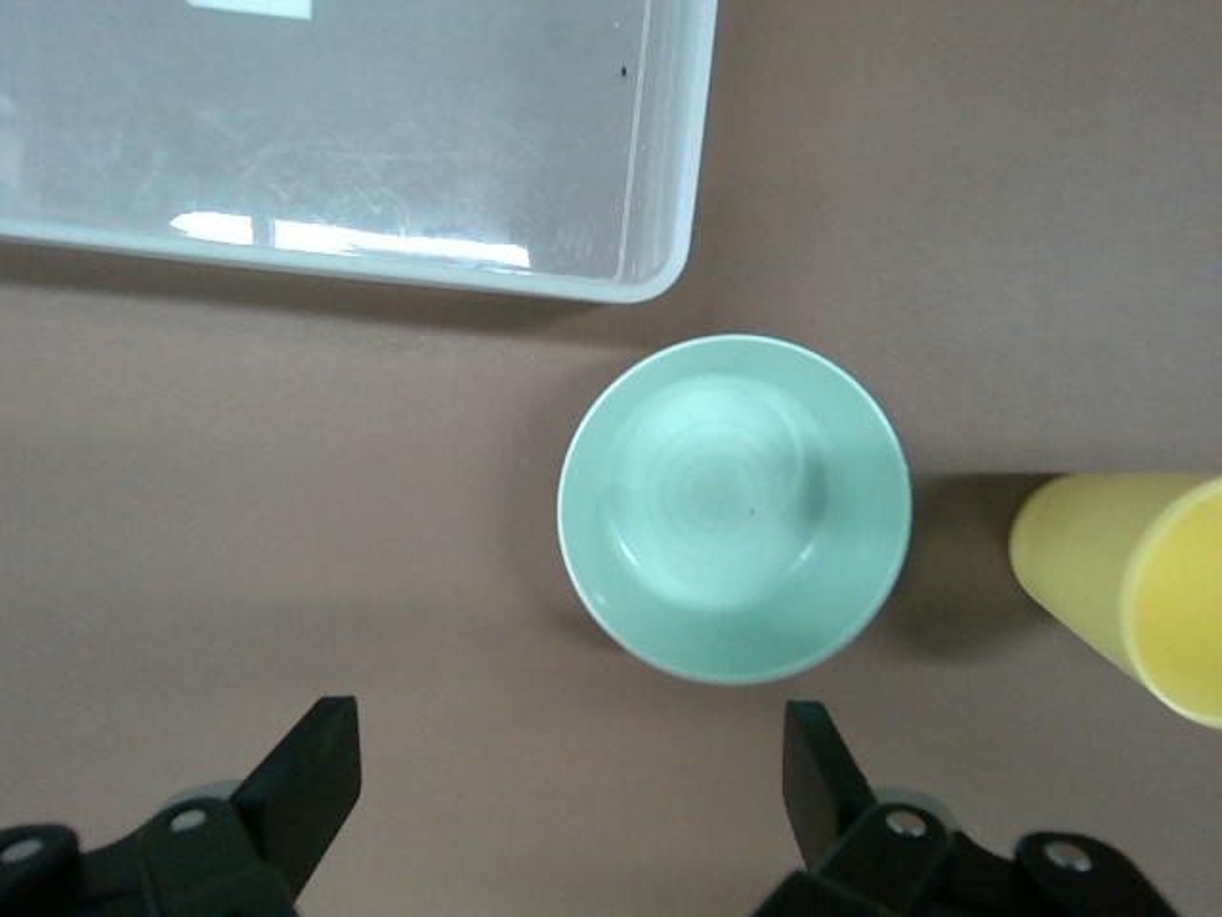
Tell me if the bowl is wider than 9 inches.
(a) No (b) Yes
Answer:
a
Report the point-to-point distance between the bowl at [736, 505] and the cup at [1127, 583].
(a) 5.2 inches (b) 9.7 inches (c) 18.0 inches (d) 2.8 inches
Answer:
a
